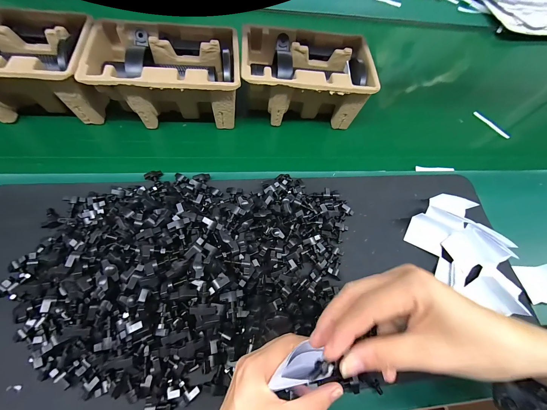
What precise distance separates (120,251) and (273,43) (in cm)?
42.0

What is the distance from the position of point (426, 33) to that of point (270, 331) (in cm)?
149.1

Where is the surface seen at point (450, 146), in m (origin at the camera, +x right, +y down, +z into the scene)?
(1.076, -0.356, 1.442)

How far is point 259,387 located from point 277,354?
27 mm

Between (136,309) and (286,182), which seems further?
(286,182)

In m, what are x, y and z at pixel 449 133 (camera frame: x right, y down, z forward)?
(1.052, -0.427, 1.416)

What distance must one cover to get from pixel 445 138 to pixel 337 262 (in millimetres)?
1560

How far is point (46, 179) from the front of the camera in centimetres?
34.8

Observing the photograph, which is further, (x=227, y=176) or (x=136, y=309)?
(x=227, y=176)

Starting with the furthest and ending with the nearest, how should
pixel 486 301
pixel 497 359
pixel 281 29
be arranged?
pixel 281 29
pixel 486 301
pixel 497 359

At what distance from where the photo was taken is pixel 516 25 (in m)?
0.695

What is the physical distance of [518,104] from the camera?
3.446 feet

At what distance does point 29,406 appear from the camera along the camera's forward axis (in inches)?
10.09

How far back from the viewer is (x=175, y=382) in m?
0.271

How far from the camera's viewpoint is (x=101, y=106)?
0.413 metres

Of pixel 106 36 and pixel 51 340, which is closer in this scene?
pixel 51 340

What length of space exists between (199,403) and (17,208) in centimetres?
35.5

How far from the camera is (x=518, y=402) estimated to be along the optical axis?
20.4 centimetres

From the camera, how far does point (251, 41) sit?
424 mm

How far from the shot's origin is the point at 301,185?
0.392 meters

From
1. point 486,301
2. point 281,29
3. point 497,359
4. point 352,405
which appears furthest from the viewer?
point 281,29

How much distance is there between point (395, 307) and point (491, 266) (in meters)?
0.343

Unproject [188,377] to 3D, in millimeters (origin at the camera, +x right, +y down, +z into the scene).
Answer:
(-100, 203, 280)
